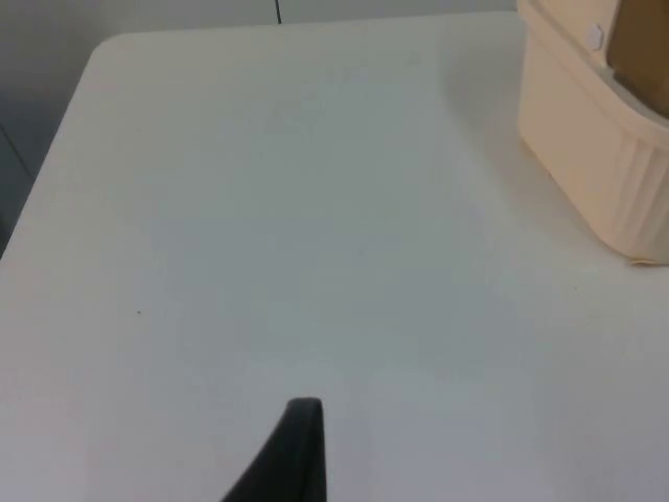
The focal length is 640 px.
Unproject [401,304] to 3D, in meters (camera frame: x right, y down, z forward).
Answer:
(0.047, 0.032, 0.476)

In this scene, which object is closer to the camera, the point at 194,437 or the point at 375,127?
the point at 194,437

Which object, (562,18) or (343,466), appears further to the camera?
(562,18)

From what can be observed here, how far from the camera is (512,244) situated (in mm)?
510

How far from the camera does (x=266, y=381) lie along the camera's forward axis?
439mm

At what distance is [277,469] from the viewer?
9.2cm

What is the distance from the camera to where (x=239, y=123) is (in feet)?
2.085

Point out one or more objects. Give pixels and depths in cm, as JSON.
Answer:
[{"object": "cream box", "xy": [596, 158], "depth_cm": 47.0}]

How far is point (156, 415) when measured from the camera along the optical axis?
1.402 feet

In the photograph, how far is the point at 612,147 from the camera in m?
0.445

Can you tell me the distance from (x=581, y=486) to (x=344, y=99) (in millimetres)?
425

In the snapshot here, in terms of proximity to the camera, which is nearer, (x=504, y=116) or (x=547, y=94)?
(x=547, y=94)

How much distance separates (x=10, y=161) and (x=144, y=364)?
0.593 m

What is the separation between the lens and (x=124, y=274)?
20.16 inches

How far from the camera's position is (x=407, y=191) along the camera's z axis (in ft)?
1.827

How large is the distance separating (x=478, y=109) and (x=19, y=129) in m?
0.609

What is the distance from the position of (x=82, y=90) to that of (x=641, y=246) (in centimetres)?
56.6

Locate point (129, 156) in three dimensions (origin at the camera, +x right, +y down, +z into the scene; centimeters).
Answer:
(-19.9, -10.1, 61.2)
